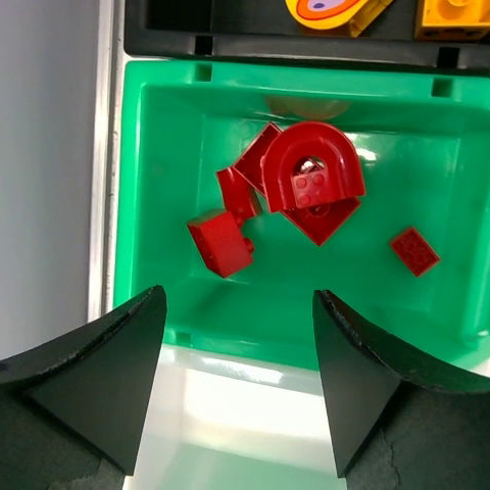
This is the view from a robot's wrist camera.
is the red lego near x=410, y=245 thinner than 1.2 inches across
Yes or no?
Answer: yes
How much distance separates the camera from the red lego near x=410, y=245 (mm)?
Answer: 217
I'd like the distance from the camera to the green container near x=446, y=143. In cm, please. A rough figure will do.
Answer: 21
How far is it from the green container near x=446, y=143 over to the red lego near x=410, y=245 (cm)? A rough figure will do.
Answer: 6
